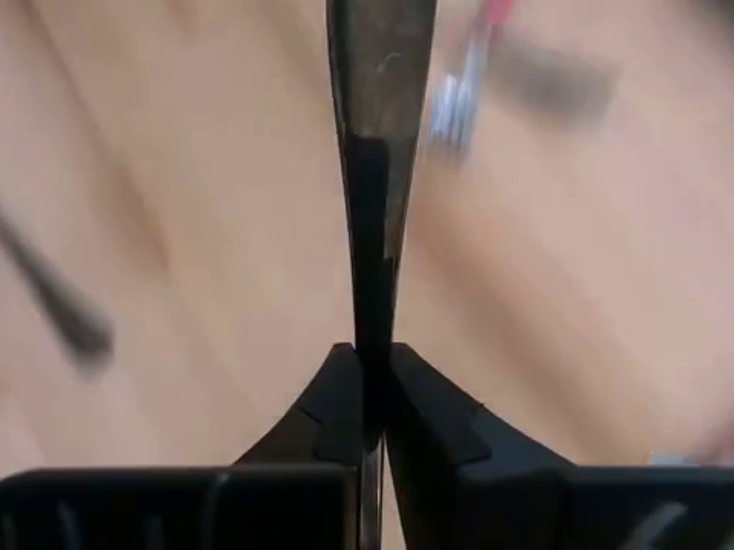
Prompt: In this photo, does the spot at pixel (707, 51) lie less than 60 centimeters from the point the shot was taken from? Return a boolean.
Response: true

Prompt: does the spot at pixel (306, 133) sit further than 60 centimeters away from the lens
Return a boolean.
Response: false

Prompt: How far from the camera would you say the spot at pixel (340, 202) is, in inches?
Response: roughly 10.7 inches

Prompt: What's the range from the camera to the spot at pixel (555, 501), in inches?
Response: roughly 1.6 inches

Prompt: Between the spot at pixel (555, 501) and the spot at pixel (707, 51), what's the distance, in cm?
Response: roughly 40.3 centimeters

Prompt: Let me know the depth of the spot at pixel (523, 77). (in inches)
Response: roughly 12.4 inches

